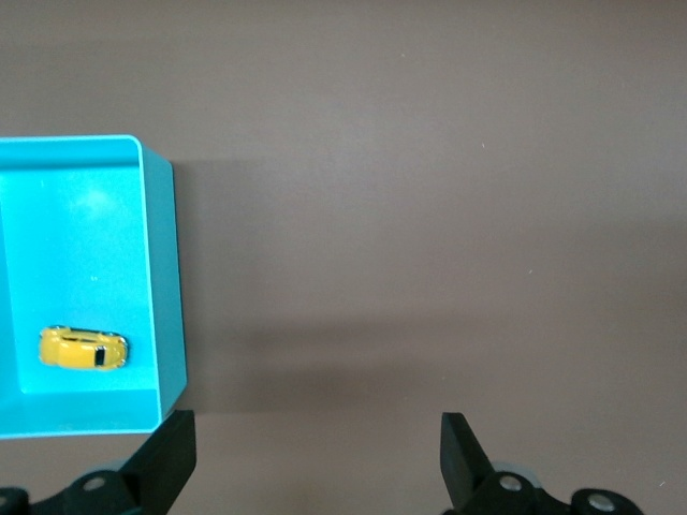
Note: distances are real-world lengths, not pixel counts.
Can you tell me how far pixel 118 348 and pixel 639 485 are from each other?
0.734 m

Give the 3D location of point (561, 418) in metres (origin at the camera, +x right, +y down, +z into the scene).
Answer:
(0.297, 0.217, 0.569)

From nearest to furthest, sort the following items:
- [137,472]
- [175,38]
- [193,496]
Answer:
[137,472]
[175,38]
[193,496]

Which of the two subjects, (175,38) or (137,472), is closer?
(137,472)

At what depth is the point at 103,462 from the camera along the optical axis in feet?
1.864

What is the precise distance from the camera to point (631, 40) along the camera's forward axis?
0.522 meters

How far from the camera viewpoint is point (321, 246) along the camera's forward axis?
541mm

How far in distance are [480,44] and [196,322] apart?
51.0cm

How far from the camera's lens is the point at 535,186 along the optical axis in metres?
0.538

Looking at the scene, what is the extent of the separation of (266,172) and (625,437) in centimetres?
60.8

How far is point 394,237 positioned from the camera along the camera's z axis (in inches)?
21.31

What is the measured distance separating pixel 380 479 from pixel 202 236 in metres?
0.409

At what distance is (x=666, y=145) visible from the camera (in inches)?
21.08

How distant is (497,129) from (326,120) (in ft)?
0.716

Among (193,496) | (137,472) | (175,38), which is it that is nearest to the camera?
(137,472)

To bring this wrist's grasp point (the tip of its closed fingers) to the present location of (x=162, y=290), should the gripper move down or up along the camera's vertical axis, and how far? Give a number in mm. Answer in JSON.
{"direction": "up", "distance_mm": 30}

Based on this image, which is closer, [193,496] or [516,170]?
[516,170]

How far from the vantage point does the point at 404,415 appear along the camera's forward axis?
1.854 feet

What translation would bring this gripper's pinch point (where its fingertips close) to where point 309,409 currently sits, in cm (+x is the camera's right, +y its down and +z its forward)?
(-4.0, 13.7, 39.8)

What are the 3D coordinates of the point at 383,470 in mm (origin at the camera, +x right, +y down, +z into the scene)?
(51, 288, 572)

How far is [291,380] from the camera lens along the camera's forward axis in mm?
558

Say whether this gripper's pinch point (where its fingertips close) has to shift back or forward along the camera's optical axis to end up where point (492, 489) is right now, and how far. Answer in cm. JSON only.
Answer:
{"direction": "back", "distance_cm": 6.3}

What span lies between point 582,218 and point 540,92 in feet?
0.561

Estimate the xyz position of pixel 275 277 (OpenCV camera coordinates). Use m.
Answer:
(-0.093, 0.020, 0.544)

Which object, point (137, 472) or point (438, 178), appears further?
point (438, 178)

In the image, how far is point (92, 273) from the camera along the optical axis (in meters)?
0.540

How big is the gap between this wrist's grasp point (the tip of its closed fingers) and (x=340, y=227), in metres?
0.389
